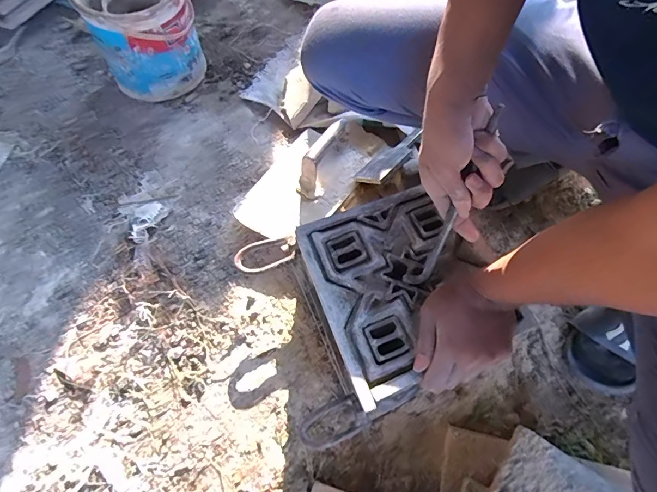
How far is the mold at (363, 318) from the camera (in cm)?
53.2
